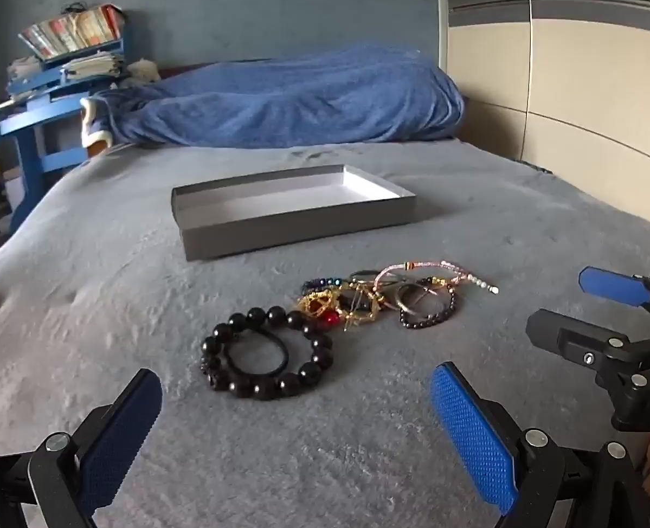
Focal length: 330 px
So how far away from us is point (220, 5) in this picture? Its depth is about 139.0cm.
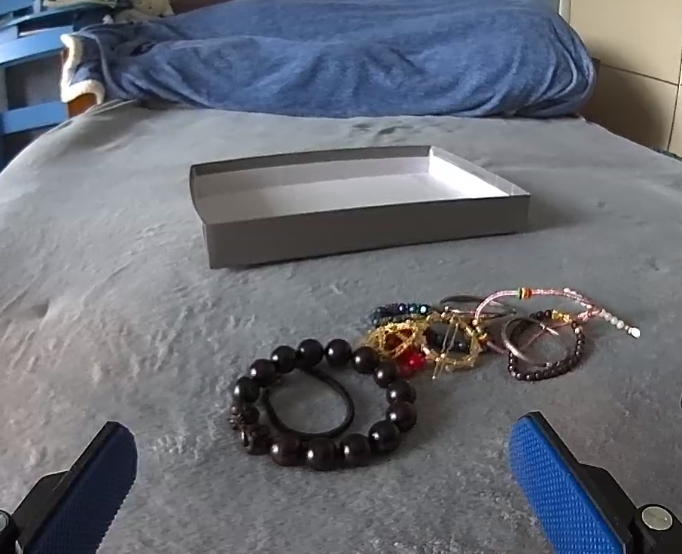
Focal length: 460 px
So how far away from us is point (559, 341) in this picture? Its depth is about 27.0cm.
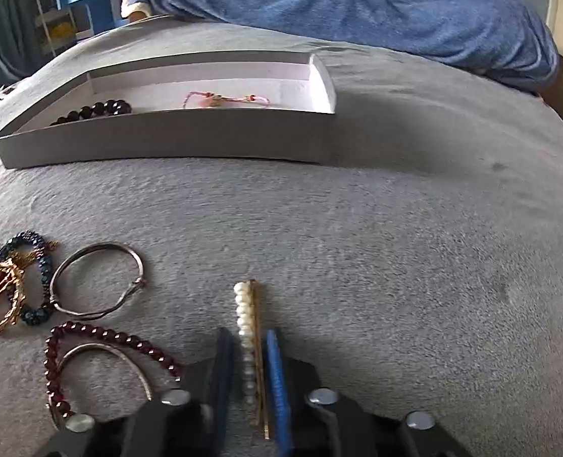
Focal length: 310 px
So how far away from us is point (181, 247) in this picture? Its depth is about 14.8cm.
